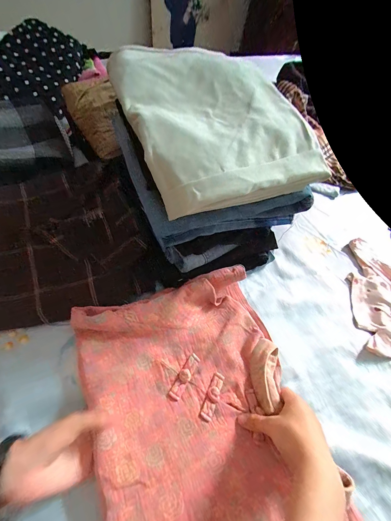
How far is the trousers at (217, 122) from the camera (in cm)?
32.2
